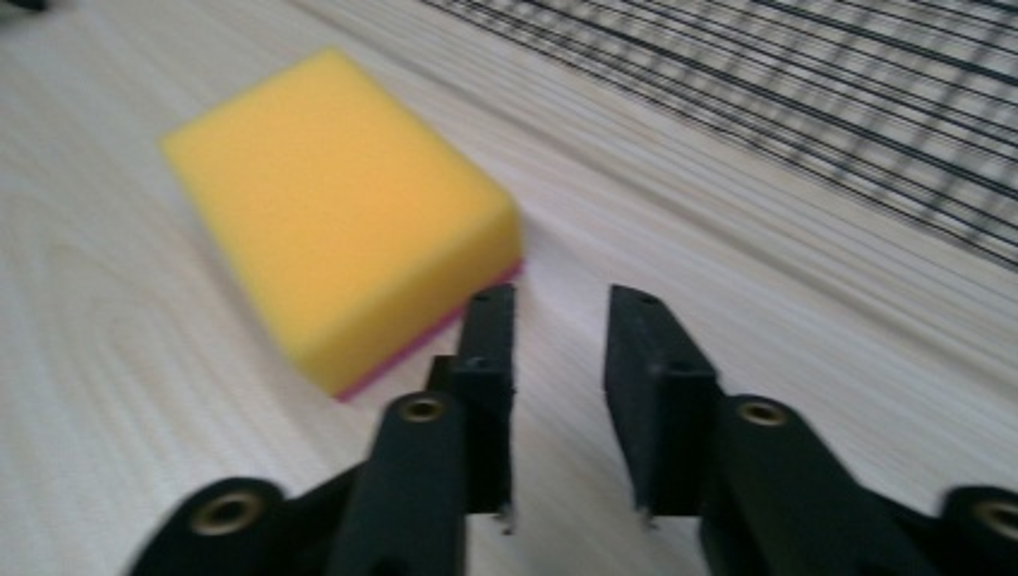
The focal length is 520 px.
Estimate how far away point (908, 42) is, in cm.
19.0
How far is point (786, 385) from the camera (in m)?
0.133
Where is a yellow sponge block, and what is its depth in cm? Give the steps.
Position in the image: (361, 224)
Endpoints: (238, 279), (434, 132)
Size in the image = sqrt((434 - 238)^2 + (279 - 132)^2) = 245 px
Real size: about 6.7 cm
Distance from the camera = focal length * real size / size in the image = 520 * 6.7 / 245 = 14.2 cm
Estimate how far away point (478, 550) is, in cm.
12.2
